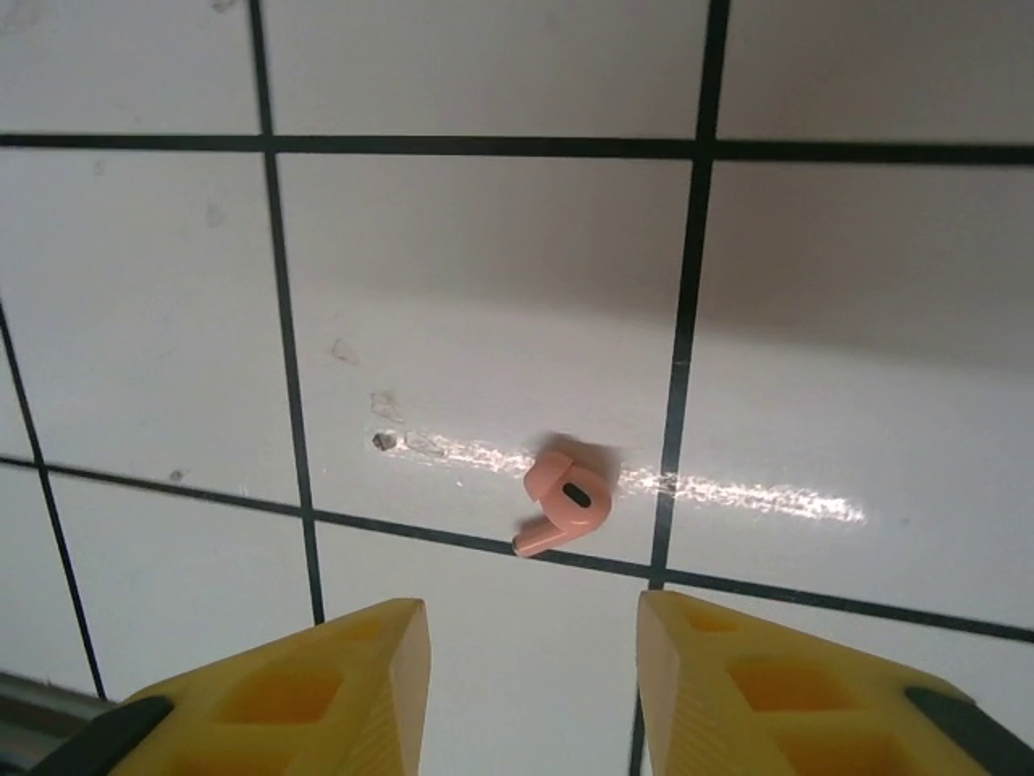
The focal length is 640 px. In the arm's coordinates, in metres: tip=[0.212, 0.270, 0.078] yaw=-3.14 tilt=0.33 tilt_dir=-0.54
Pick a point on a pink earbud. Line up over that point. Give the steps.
Pink earbud: at (572, 493)
Where the gripper would land: (606, 459)
Offset right in the picture ~ -0.006 m
Offset up in the picture ~ -0.004 m
Picture right, in the arm's axes = (cos(yaw), sin(yaw)) = (cos(-3.14), sin(-3.14)) = (-1.000, -0.002)
Picture up, in the arm's axes = (-sin(yaw), cos(yaw)) = (0.002, -1.000)
Move = offset right * picture right + offset up * picture up = -0.006 * (-1.000, -0.002) + (-0.004) * (0.002, -1.000) = (0.006, 0.004) m
Target = tip + move = (0.212, 0.270) + (0.006, 0.004) = (0.218, 0.274) m
Distance to move = sqrt(0.006**2 + 0.004**2) = 0.007 m
Lined up to begin with (within 0.02 m)? 0.007 < 0.02, so yes
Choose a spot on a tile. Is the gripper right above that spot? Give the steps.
Tile: at (141, 306)
Where the gripper would land: (606, 459)
Offset right in the picture ~ -0.130 m
Offset up in the picture ~ 0.035 m
Picture right, in the arm's axes = (cos(yaw), sin(yaw)) = (cos(-3.14), sin(-3.14)) = (-1.000, -0.002)
Picture up, in the arm's axes = (-sin(yaw), cos(yaw)) = (0.002, -1.000)
Move = offset right * picture right + offset up * picture up = -0.130 * (-1.000, -0.002) + 0.035 * (0.002, -1.000) = (0.130, -0.035) m
Target = tip + move = (0.212, 0.270) + (0.130, -0.035) = (0.342, 0.235) m
Distance to move = sqrt(0.130**2 + (-0.035)**2) = 0.135 m
Lined up (within 0.02 m)? 0.135 >= 0.02, so no
